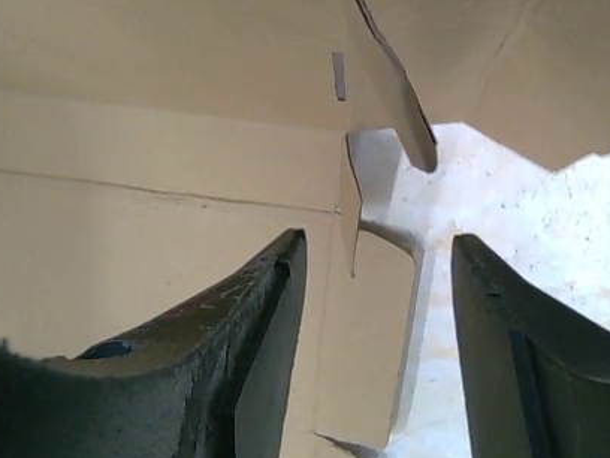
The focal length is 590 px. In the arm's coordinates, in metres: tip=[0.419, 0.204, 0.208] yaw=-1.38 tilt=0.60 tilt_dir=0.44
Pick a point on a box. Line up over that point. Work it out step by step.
Box: pixel (121, 110)
Spot straight below the gripper: (429, 103)
Error right in the picture ≈ -0.186 m
Error up in the picture ≈ -0.013 m
Picture right, in the arm's axes = (cos(yaw), sin(yaw)) = (cos(-1.38), sin(-1.38)) = (0.190, -0.982)
Picture up, in the arm's axes = (-sin(yaw), cos(yaw)) = (0.982, 0.190)
Move = error right · picture right + error up · picture up = -0.186 · (0.190, -0.982) + (-0.013) · (0.982, 0.190) = (-0.048, 0.180) m
Goal = tip + move = (0.419, 0.204) + (-0.048, 0.180) = (0.371, 0.384) m
Distance to move = √((-0.048)² + 0.180²) = 0.186 m
Lined up before the move (within 0.02 m)? 0.186 ≥ 0.02, so no
